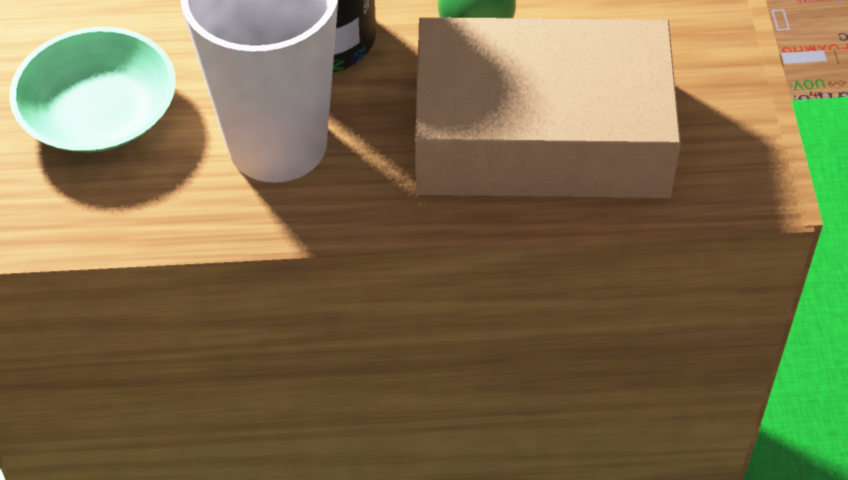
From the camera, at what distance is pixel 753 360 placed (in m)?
0.93

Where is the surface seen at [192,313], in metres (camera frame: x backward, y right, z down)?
(-0.858, -0.119, 0.038)

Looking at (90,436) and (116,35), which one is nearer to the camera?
(116,35)

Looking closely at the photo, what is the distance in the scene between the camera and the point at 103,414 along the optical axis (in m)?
0.93

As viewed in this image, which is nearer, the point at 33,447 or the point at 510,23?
the point at 510,23

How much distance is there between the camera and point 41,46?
2.900ft

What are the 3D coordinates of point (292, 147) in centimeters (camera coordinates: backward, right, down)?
(-83.0, -6.6, -4.6)

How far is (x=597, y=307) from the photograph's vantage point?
876mm

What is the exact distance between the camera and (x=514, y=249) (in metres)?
0.83

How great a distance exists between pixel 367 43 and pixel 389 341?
0.525ft

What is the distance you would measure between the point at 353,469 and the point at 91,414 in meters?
0.16

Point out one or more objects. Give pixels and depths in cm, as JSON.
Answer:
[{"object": "box", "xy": [545, 108], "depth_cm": 82.4}]

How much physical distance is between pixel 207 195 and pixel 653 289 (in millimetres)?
235

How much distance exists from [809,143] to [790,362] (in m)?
0.23

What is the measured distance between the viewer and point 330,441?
972 mm

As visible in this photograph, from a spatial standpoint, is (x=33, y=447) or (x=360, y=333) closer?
(x=360, y=333)

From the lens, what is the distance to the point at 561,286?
858mm

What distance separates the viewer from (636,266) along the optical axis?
0.85 m
